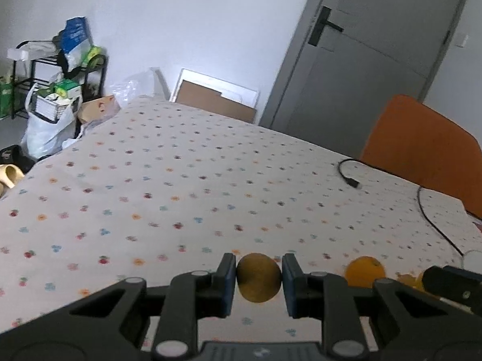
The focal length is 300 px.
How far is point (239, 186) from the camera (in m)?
0.339
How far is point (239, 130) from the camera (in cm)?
48.1
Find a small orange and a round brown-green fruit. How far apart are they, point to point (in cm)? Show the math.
Small orange: at (363, 270), depth ≈ 24.1 cm
Round brown-green fruit: at (258, 272), depth ≈ 13.3 cm
Difference across the image ≈ 9.4 cm
Depth difference = 24.1 - 13.3 = 10.8 cm
Straight-line distance = √(difference across the image² + depth difference²) = √(9.4² + 10.8²) = 14.3 cm
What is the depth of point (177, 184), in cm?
29.9
